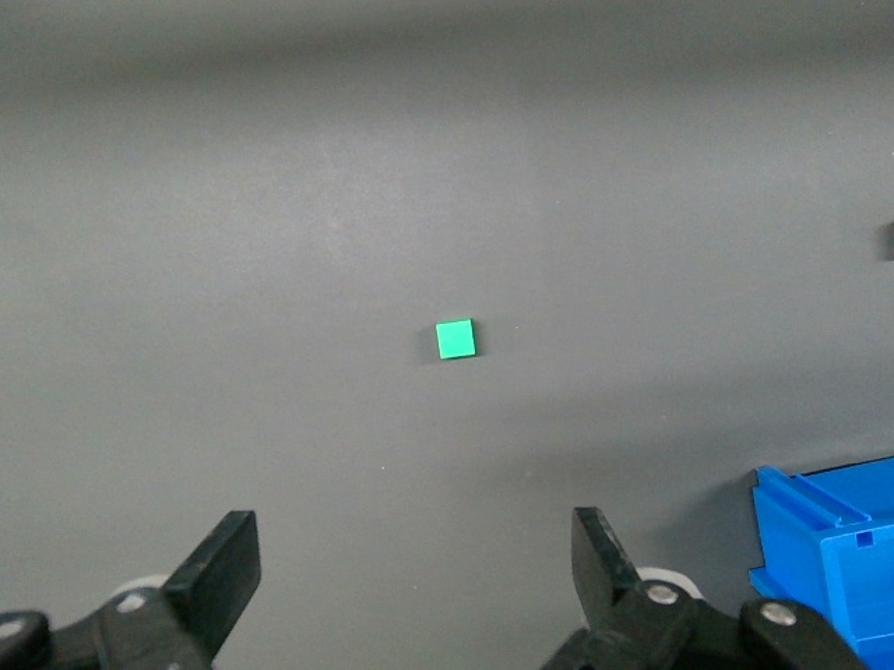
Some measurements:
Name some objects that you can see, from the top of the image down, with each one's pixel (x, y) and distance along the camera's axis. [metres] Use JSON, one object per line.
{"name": "green cube", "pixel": [456, 339], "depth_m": 0.564}
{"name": "blue plastic bin", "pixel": [827, 536], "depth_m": 0.454}

